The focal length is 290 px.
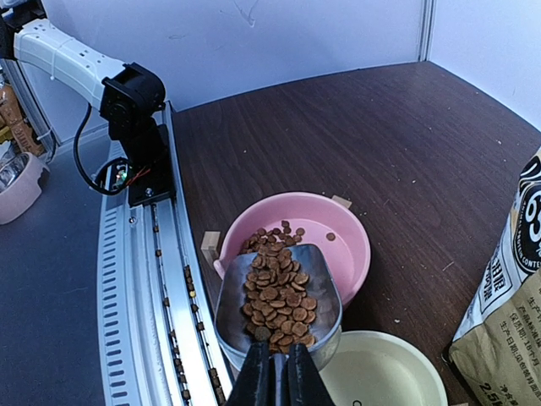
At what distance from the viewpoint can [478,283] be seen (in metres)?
0.24

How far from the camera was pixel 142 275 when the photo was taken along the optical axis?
28.8 centimetres

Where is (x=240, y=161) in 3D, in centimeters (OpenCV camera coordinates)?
(-4.9, -5.7, 40.9)

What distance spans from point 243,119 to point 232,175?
14.7 centimetres

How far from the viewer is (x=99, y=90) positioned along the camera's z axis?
0.30 meters

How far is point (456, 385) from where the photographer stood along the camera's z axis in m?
0.18

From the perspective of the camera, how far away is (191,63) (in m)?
0.54

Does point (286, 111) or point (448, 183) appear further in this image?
point (286, 111)

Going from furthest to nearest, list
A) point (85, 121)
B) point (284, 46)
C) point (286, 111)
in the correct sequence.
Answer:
point (284, 46) > point (286, 111) > point (85, 121)

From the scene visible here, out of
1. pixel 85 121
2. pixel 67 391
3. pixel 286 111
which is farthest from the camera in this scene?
pixel 286 111

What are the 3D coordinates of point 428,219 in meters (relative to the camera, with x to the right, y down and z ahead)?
(0.183, 0.022, 0.308)

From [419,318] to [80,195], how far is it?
0.49 m

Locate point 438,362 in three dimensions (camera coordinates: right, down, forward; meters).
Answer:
(0.146, 0.144, 0.199)

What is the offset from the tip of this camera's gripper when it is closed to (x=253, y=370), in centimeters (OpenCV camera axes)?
(-0.8, -0.6, -2.0)

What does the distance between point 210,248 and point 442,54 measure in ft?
2.63

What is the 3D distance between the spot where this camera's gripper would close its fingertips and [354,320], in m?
0.17

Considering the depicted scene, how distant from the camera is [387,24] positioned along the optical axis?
0.61 metres

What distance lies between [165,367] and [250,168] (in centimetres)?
27.3

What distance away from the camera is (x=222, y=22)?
0.50 metres

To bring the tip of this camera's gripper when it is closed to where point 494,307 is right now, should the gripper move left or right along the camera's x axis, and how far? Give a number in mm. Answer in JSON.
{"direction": "right", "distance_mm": 158}

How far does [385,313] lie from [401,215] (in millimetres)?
125

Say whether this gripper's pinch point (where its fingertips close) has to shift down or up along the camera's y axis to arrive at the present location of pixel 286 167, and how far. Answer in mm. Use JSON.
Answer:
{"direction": "up", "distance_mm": 101}

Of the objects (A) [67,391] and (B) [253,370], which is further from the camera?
(A) [67,391]

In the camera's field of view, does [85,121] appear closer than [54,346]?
No

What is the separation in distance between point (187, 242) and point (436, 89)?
597 millimetres

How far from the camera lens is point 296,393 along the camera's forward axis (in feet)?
0.21

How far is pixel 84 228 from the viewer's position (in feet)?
1.12
